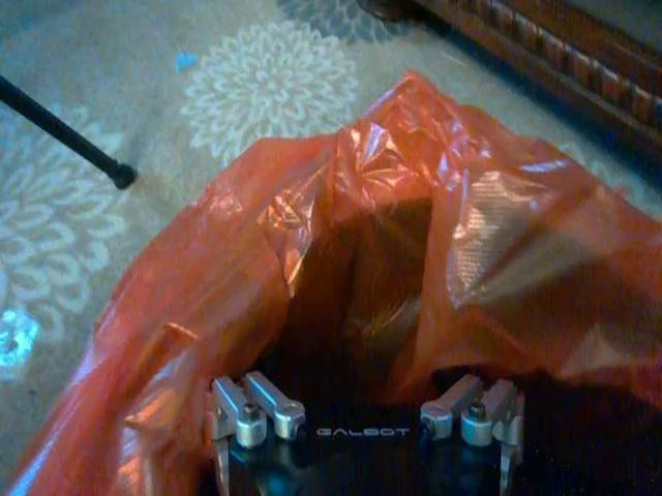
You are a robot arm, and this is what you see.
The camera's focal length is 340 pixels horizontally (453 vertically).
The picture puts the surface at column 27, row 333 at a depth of 0.438 m.
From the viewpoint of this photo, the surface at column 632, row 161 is 0.542 m away.
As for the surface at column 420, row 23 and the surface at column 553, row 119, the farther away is the surface at column 420, row 23.
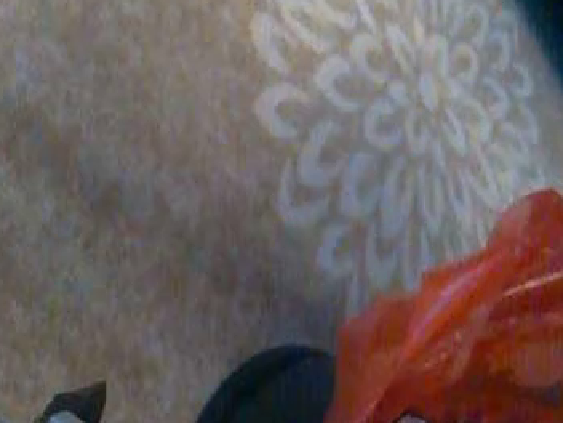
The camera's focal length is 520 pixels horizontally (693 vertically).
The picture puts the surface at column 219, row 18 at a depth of 0.370 m.
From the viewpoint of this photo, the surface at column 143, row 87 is 0.321 m away.
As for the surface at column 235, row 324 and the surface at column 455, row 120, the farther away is the surface at column 455, row 120.
